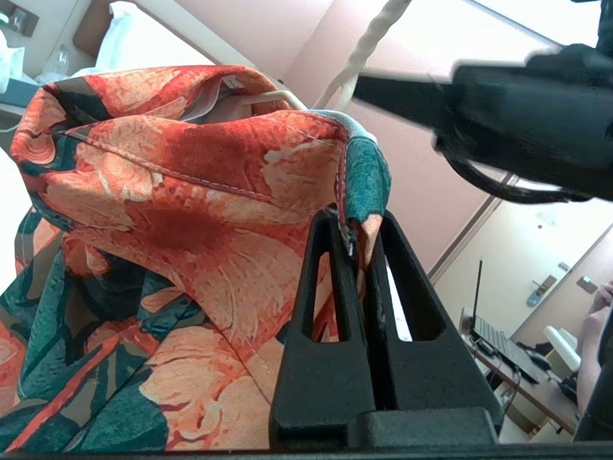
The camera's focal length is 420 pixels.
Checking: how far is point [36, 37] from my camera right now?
5.5ft.
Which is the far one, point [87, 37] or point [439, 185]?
Point [439, 185].
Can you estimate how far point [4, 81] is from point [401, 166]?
6.9ft.
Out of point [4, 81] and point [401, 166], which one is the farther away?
Point [401, 166].
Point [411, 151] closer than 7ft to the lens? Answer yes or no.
No.
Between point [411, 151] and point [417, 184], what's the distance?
0.7ft.
